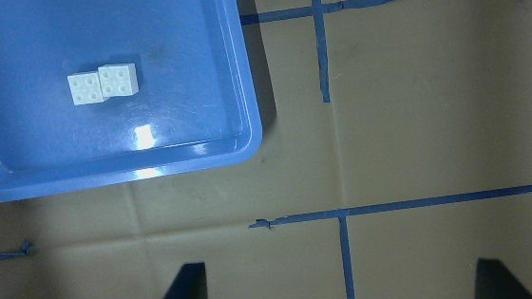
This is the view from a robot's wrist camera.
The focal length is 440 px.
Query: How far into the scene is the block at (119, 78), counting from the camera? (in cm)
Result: 46.2 centimetres
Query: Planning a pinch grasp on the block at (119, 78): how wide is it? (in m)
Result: 0.035 metres
